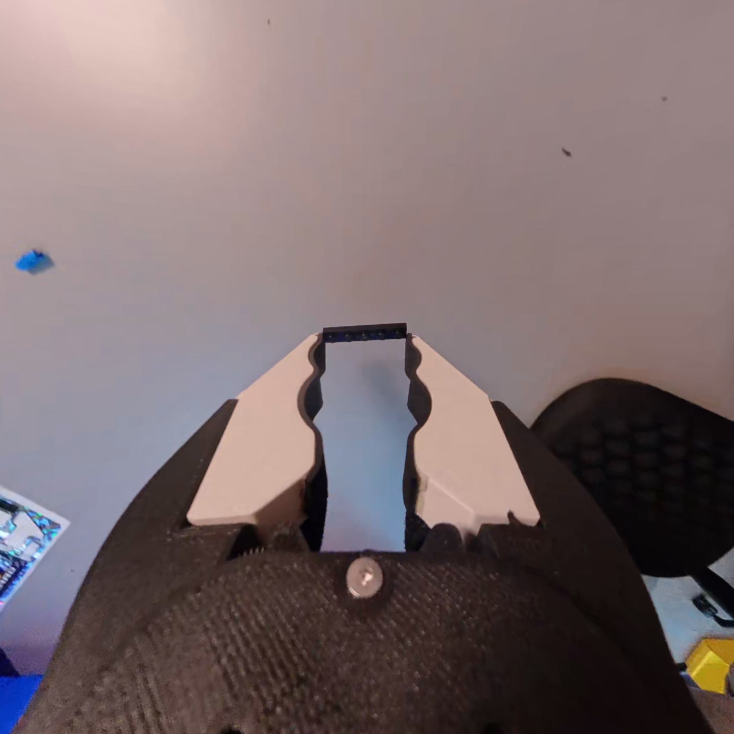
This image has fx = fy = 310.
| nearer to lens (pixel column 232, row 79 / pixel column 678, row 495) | pixel column 232, row 79 |
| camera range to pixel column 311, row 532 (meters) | 0.231 |
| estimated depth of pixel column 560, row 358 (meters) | 0.188 |
